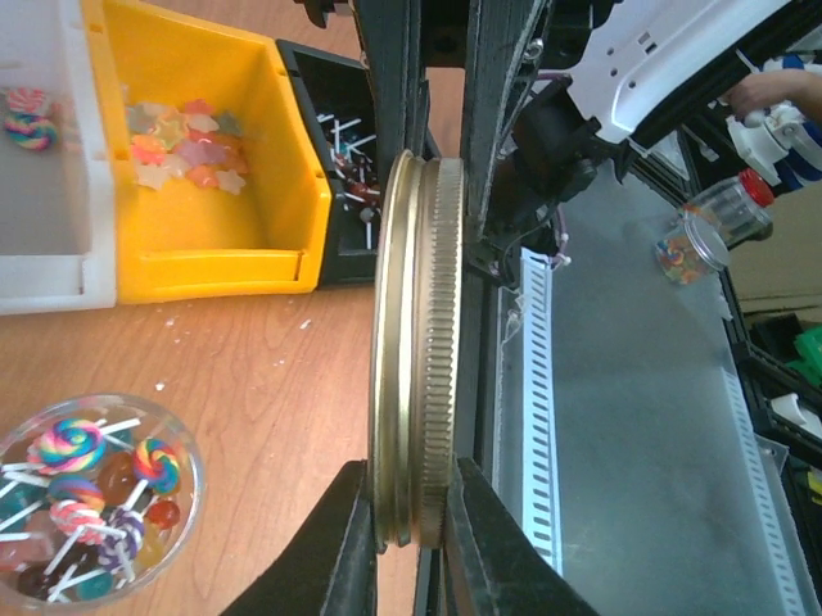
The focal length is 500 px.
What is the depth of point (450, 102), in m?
0.613
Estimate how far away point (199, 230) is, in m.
0.343
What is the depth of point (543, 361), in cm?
48.8
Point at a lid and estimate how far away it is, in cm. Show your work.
Position in the image: (752, 180)
Endpoints: (740, 172), (772, 204)
Apparent span = sqrt((772 - 740)^2 + (204 - 172)^2) = 45 px
Actual span: about 6.9 cm
Depth = focal length * actual span / apparent span = 500 * 6.9 / 45 = 76.7 cm
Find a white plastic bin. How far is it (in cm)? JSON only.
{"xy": [55, 189], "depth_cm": 30.2}
